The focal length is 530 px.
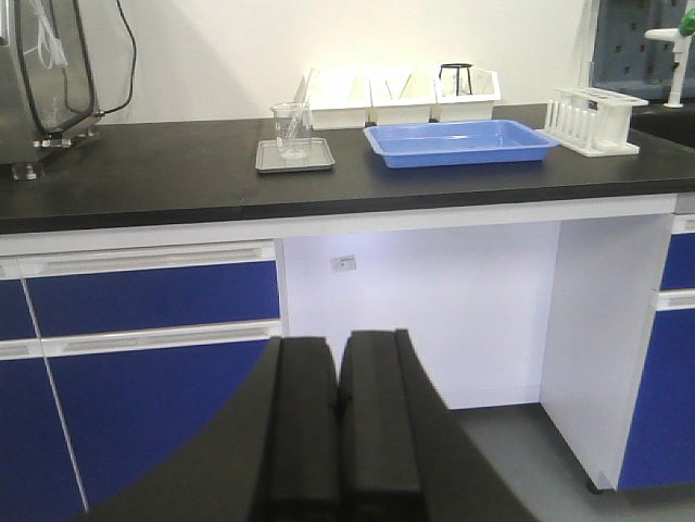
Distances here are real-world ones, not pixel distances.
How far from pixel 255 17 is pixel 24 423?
1.06 m

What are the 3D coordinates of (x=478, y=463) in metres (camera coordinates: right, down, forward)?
(0.020, 0.032, 0.075)

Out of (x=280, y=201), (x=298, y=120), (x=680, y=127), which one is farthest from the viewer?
(x=680, y=127)

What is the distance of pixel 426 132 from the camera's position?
116.0cm

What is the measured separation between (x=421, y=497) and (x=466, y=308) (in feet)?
4.32

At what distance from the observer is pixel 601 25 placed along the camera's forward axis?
1.44 metres

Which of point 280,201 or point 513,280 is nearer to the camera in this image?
point 280,201

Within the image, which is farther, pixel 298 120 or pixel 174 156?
pixel 174 156

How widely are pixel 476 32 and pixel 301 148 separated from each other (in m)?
0.72

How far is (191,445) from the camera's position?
7.7cm

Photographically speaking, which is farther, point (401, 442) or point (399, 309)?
point (399, 309)

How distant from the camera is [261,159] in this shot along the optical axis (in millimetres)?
1043

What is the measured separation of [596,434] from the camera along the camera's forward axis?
1.19m

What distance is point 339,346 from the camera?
1.35m

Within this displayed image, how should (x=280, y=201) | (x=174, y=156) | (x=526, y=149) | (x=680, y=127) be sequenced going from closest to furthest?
(x=280, y=201) → (x=526, y=149) → (x=174, y=156) → (x=680, y=127)

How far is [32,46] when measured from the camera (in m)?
1.07

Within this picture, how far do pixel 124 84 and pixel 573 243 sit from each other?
1197 millimetres

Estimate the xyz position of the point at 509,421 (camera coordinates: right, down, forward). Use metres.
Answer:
(0.461, 0.491, 1.418)

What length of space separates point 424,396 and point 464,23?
1.52 metres

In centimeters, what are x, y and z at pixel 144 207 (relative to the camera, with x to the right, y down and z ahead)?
(-28.9, -4.3, 81.6)

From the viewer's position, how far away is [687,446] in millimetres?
1079

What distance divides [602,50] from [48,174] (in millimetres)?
1401

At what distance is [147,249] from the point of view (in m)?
0.84
